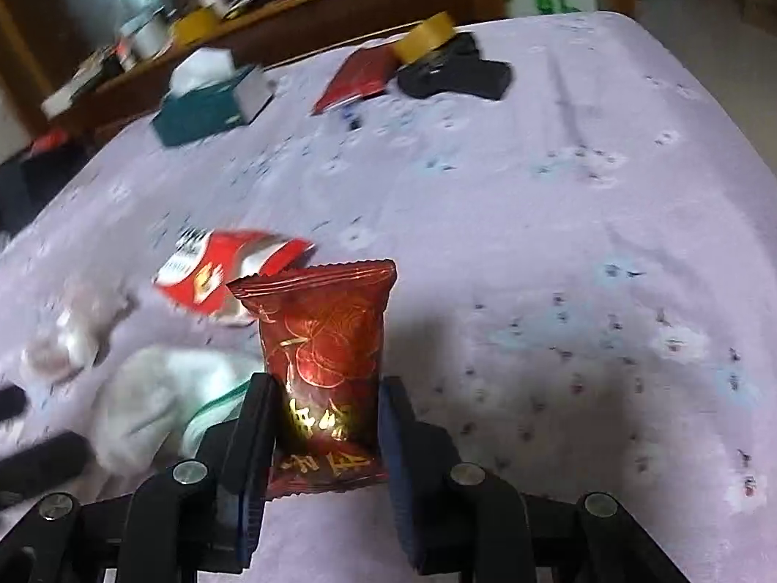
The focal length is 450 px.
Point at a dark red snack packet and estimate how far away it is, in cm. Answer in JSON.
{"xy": [320, 317], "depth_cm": 12.3}
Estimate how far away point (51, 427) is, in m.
0.263
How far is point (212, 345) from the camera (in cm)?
26.1
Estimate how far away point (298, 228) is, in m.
0.315
